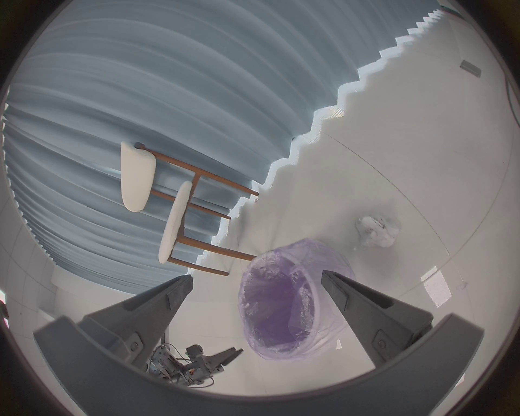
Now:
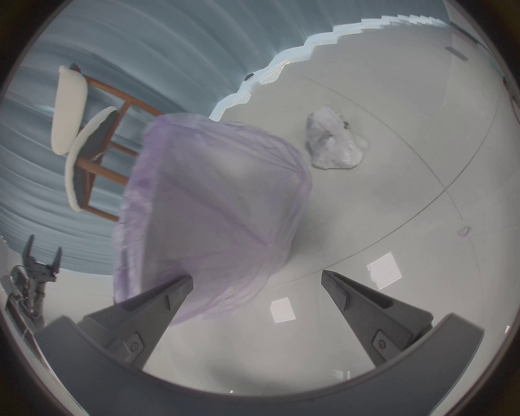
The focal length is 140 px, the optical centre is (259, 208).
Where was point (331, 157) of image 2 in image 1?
[373, 242]
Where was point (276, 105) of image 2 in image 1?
[327, 179]
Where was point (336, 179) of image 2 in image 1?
[376, 254]
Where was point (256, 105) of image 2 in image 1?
[309, 175]
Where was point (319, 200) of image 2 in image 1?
[364, 268]
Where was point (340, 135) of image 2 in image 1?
[379, 232]
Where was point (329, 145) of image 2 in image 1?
[372, 236]
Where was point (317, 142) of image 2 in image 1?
[364, 231]
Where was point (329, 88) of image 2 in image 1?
[370, 164]
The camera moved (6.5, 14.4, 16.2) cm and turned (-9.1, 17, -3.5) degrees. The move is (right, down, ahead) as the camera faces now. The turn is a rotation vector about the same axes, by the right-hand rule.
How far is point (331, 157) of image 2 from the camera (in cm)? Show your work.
Same point in image 1: (373, 242)
Lens distortion: too large to triangulate
Estimated depth: about 23.1 cm
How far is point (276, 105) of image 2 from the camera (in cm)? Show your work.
Same point in image 1: (327, 179)
Lens distortion: too large to triangulate
Estimated depth: about 39.2 cm
